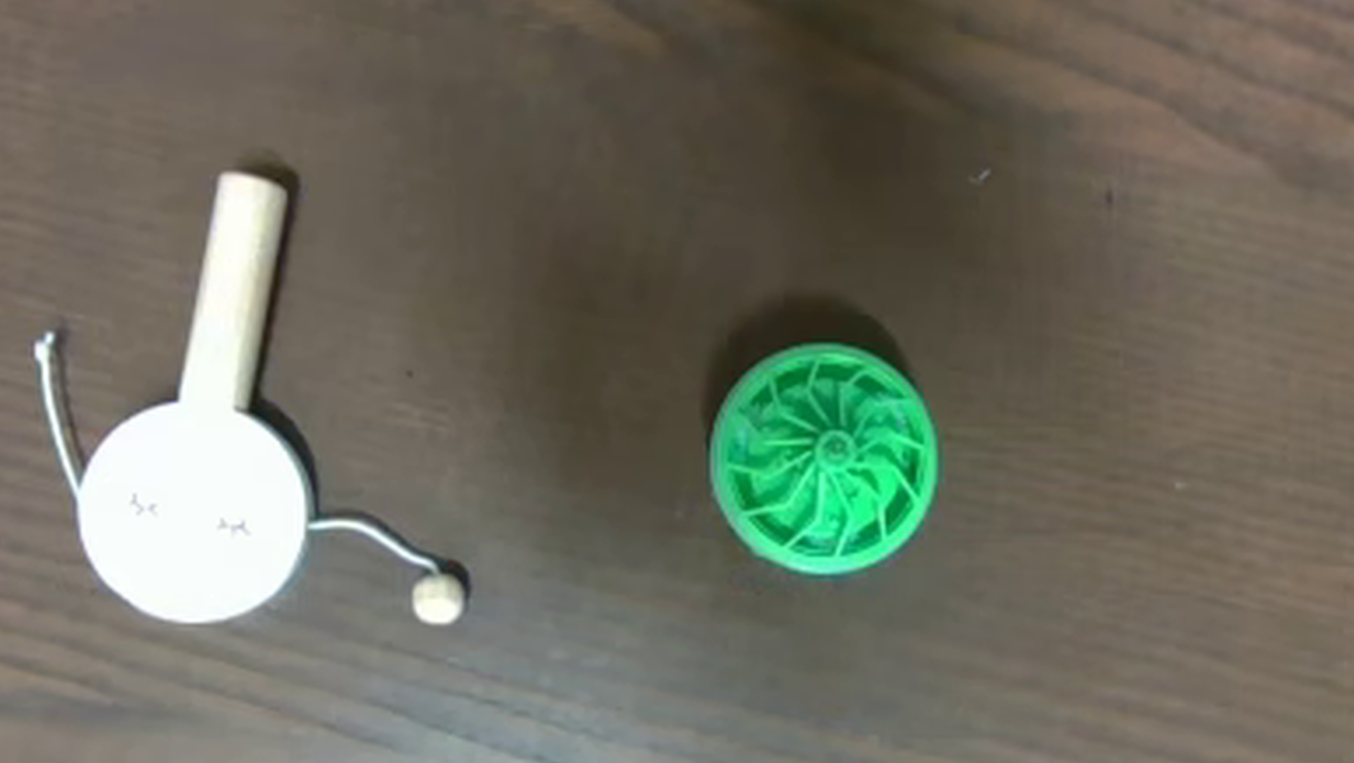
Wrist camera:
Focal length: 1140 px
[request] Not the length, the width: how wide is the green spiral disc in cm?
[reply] 5.1
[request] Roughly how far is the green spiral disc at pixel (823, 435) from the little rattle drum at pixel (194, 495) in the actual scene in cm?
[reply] 14.4
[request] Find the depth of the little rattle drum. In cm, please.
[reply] 25.8
